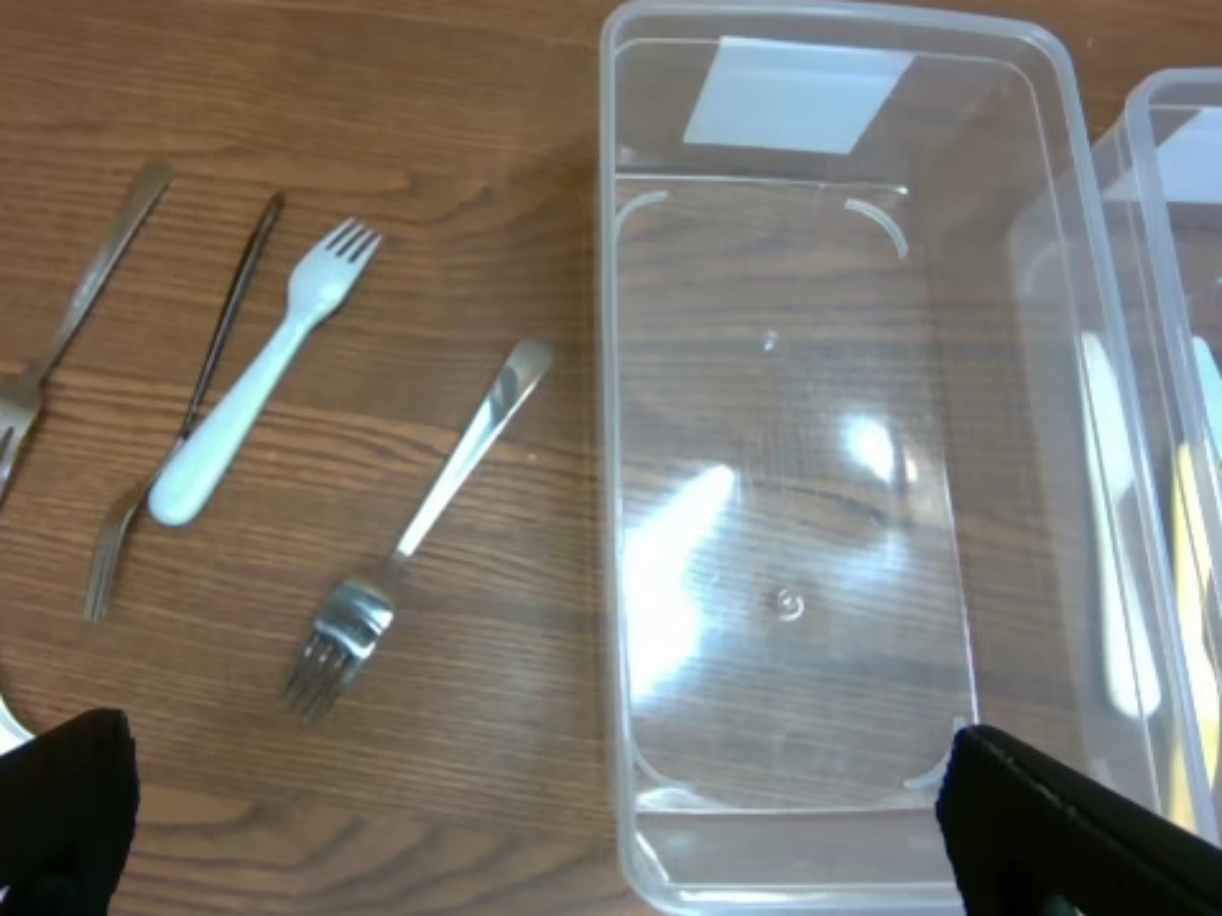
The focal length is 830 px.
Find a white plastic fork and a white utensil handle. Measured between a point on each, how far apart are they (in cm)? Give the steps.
White plastic fork: pixel (327, 269), depth ≈ 37.1 cm
White utensil handle: pixel (192, 473), depth ≈ 34.4 cm
Difference in the image plane ≈ 10.3 cm
Depth difference = 37.1 - 34.4 = 2.7 cm
Total distance = sqrt(difference in the image plane^2 + depth difference^2) = sqrt(10.3^2 + 2.7^2) = 10.6 cm
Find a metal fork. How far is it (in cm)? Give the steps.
Location: (355, 611)
Opposite edges: (295, 713), (525, 340)
Span in the image = sqrt((525 - 295)^2 + (713 - 340)^2) = 438 px
Actual span ≈ 18.6 cm
Depth = focal length * actual span / span in the image = 830 * 18.6 / 438 = 35.2 cm
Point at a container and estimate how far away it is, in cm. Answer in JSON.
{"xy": [889, 544], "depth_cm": 36.7}
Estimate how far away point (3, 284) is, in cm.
36.4
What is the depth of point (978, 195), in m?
0.380
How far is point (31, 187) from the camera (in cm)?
37.7
